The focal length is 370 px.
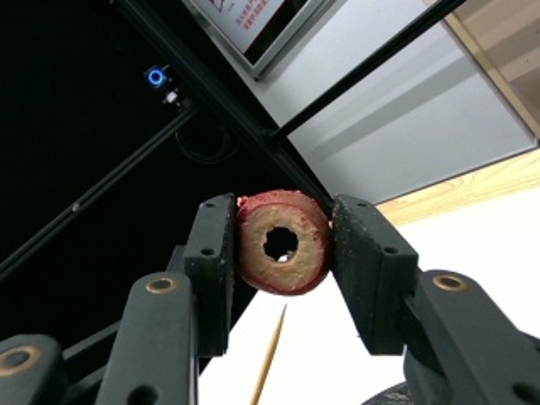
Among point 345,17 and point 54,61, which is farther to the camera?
point 345,17

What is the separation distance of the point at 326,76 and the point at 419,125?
1.393ft

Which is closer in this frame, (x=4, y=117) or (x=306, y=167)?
(x=4, y=117)

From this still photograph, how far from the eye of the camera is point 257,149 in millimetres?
1534

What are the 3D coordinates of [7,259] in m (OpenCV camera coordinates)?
(-0.760, 0.164, 1.022)

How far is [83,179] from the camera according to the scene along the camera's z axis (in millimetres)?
1211

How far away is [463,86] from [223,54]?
3.066 feet

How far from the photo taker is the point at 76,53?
4.168ft

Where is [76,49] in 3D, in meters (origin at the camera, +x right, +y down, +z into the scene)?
(-0.691, -0.546, 1.273)

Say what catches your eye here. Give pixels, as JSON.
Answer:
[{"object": "red ring-shaped slice", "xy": [282, 242]}]

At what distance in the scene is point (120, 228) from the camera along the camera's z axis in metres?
1.25

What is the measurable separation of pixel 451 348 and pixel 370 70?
117.9cm

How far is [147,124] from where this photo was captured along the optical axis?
138.9 centimetres

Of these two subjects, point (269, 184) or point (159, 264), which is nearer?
point (159, 264)

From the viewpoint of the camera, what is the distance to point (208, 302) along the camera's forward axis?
0.07 m

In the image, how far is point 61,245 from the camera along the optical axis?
44.44 inches

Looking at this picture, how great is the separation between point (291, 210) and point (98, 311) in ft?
4.14

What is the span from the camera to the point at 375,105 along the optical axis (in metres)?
1.53
